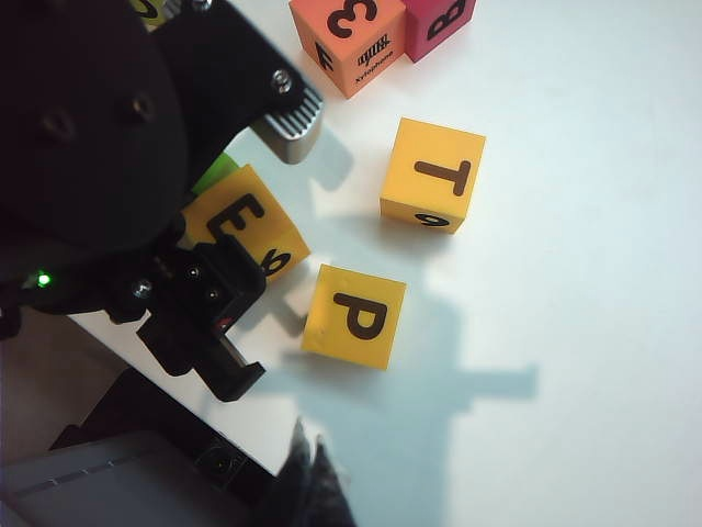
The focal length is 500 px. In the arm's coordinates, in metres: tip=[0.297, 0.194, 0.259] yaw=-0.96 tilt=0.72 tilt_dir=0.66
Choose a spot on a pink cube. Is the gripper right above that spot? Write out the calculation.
Pink cube: at (440, 24)
Spot straight below the gripper: (364, 380)
Error right in the picture ≈ 0.047 m
Error up in the picture ≈ 0.227 m
Picture right, in the arm's axes = (cos(yaw), sin(yaw)) = (cos(-0.96), sin(-0.96)) = (0.574, -0.819)
Picture up, in the arm's axes = (-sin(yaw), cos(yaw)) = (0.819, 0.574)
Move = error right × picture right + error up × picture up = 0.047 × (0.574, -0.819) + 0.227 × (0.819, 0.574) = (0.213, 0.092) m
Target = tip + move = (0.297, 0.194) + (0.213, 0.092) = (0.510, 0.286) m
Length of the move = √(0.213² + 0.092²) = 0.232 m
Lined up (within 0.02 m)? 0.232 ≥ 0.02, so no
